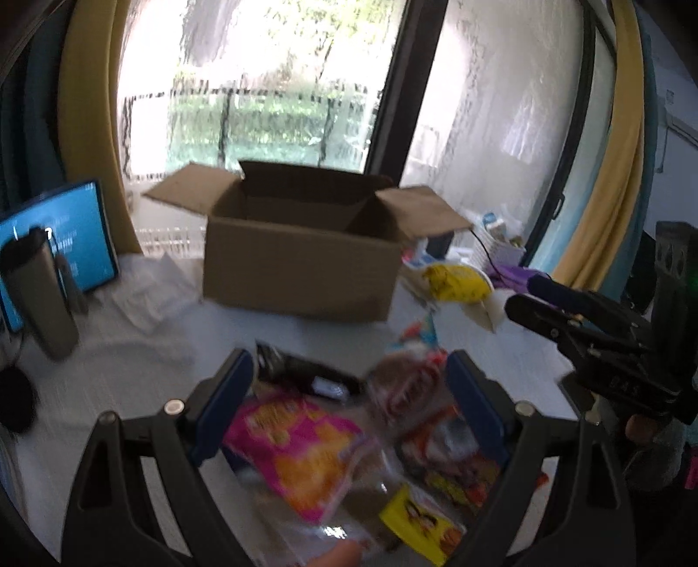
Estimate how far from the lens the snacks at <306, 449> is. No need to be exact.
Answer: 6 in or so.
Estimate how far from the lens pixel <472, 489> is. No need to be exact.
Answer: 7 in or so.
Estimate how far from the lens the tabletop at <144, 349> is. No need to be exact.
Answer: 10 in or so.
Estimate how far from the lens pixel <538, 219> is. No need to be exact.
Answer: 36 in or so.
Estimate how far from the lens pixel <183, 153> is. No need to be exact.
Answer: 17 in or so.
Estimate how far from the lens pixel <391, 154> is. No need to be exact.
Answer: 21 in or so.
